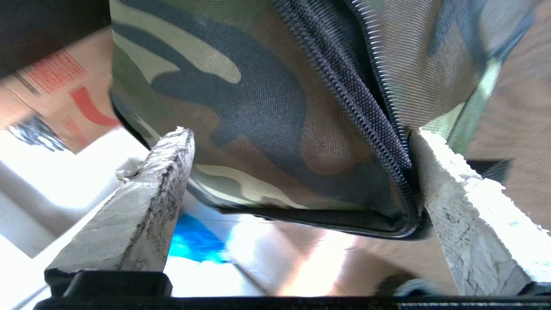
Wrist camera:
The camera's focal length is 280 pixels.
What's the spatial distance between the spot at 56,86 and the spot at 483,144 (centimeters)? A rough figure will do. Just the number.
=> 58
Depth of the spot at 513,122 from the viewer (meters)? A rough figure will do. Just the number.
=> 0.23
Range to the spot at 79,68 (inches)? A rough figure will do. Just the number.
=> 18
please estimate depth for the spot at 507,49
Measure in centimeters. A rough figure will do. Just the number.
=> 20
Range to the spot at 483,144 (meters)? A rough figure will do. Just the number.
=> 0.26
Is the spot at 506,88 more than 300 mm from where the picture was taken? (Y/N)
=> N
